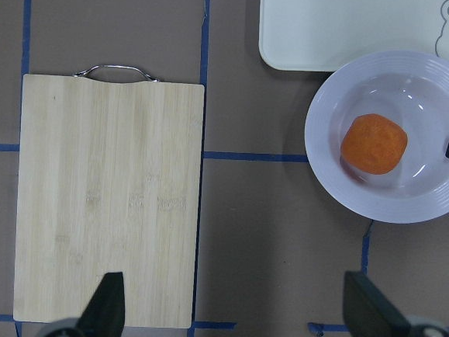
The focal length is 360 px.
You're trying to reach the plate near [401, 86]. Move left or right? right
State the up/down offset of the plate near [401, 86] from the gripper's pointing line in the tool frame. Report lengths in inches. Digits only. Use signs: + is down. -4.2
Does the TCP fall short of the plate near [401, 86] after 30 in along its heading? nope
